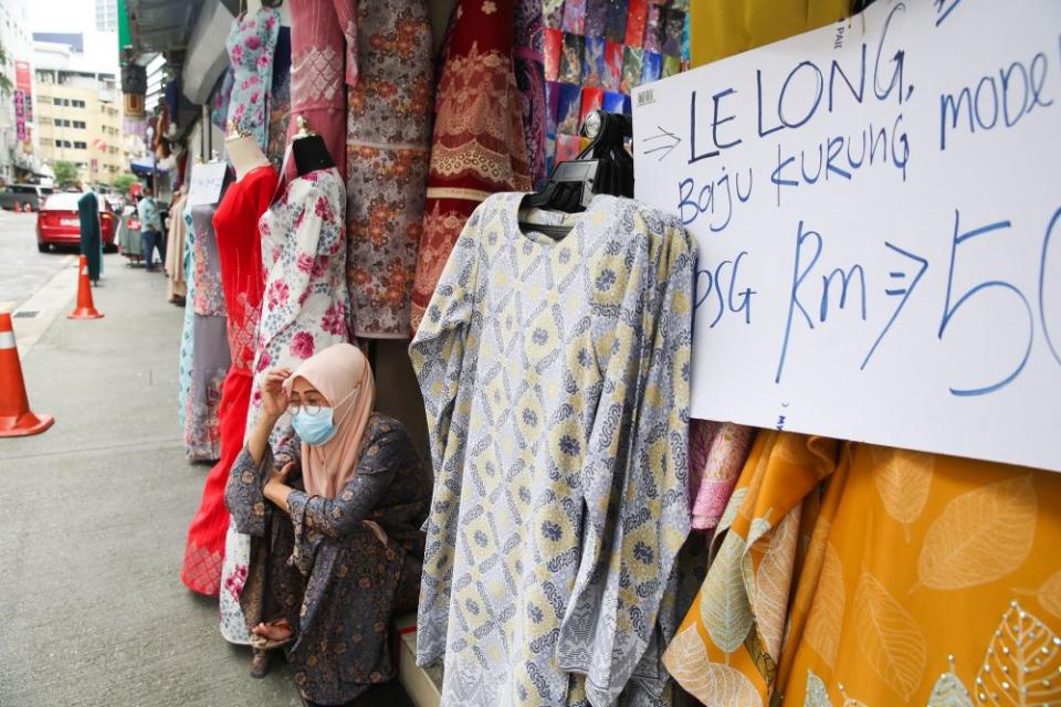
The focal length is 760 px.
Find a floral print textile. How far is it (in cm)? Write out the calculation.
Position in the image: (302, 281)
Endpoints: (273, 446), (319, 170)
Span in pixels = √((319 - 273)² + (446 - 170)²) = 280 px
True span ≈ 74.9 cm
Distance = focal length · true span / span in pixels = 760 · 74.9 / 280 = 203.3 cm
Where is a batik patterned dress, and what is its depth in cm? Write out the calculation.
Position in the image: (205, 341)
Endpoints: (205, 458), (207, 204)
Span in pixels = √((207 - 205)² + (458 - 204)²) = 254 px
True span ≈ 106.2 cm
Distance = focal length · true span / span in pixels = 760 · 106.2 / 254 = 317.8 cm
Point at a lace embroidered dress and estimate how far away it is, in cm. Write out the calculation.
Position in the image: (244, 348)
Endpoints: (228, 640), (248, 172)
Span in pixels = √((248 - 228)² + (640 - 172)²) = 468 px
True span ≈ 146.9 cm
Distance = focal length · true span / span in pixels = 760 · 146.9 / 468 = 238.6 cm
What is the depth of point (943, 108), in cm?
94.1
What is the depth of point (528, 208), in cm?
138.4
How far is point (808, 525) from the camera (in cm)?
110.6
